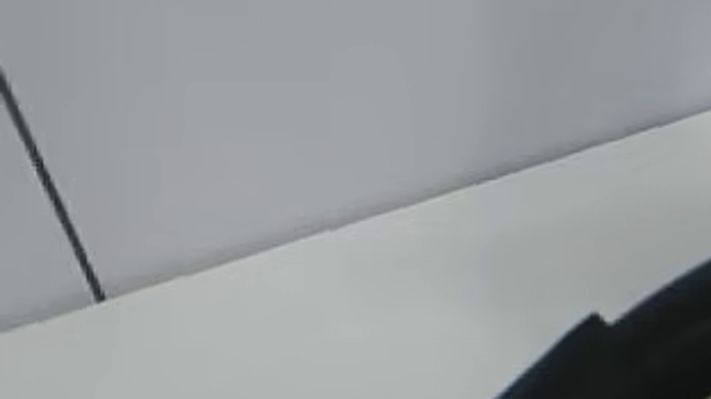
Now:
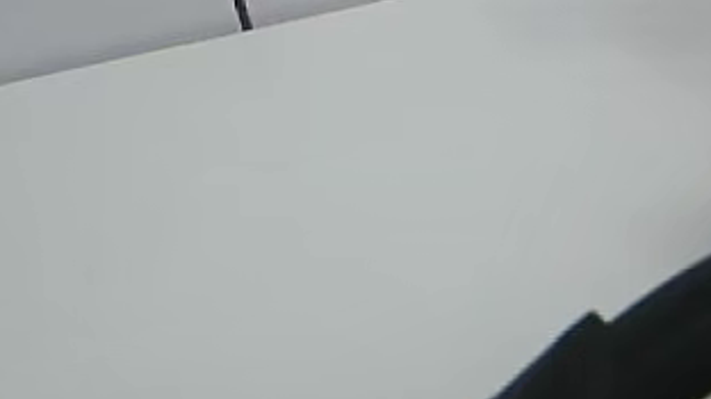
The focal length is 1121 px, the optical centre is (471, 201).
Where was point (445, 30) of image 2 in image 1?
[298, 290]
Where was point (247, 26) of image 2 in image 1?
[100, 297]
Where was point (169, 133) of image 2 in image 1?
out of view
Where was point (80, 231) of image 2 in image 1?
out of view
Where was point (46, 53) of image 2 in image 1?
out of view
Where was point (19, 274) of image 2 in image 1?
out of view
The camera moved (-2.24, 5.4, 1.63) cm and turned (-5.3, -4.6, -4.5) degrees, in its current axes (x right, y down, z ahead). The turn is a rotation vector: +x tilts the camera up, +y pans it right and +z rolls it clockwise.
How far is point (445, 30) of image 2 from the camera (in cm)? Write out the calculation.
In image 1: (298, 290)
Lens distortion: small
Without the rotation = (298, 290) rotated by (5.3, 4.6, 4.5) degrees = (387, 176)
Disparity in y = 176 - 30 = 146 px
Pixels from centre = 176 - 201 = -25 px
Depth = (focal length * move down - pixels from centre * move ahead) / disparity = (1121 * 5.4 - (-25) * 1.63) / 146 = (6053.4 - (-40.75)) / 146 = 6094.15 / 146 = 41.7 cm
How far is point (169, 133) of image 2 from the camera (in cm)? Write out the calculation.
In image 1: out of view, so can't triangulate
Depth ≈ 39.5 cm
